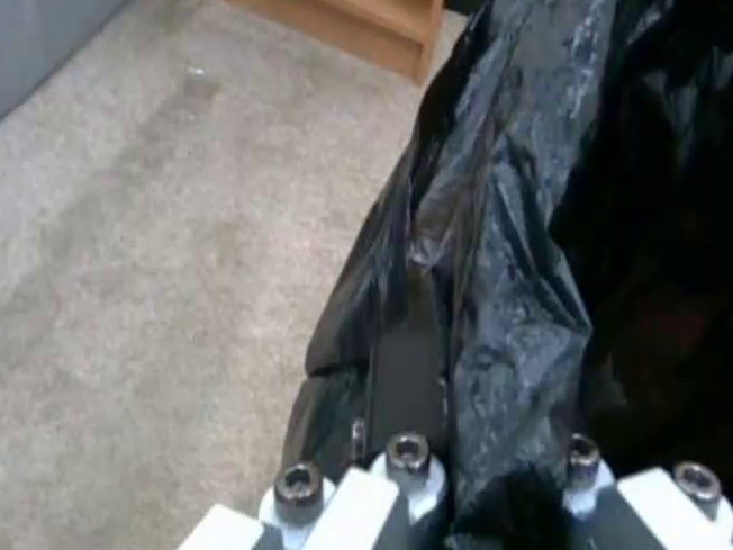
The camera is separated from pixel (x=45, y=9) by 702 mm.
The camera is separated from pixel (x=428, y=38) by 925 mm.
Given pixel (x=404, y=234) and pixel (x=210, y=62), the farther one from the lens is pixel (x=210, y=62).
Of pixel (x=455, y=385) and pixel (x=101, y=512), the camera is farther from pixel (x=101, y=512).
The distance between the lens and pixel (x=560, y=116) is 112 mm.
